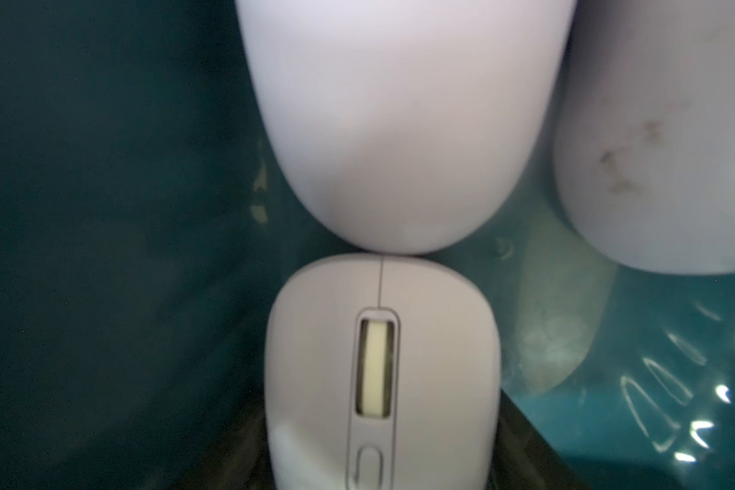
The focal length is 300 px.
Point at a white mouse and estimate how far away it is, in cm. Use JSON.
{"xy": [369, 380], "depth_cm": 6.6}
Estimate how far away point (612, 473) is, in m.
0.10
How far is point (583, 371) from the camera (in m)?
0.09
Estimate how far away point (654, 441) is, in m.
0.09
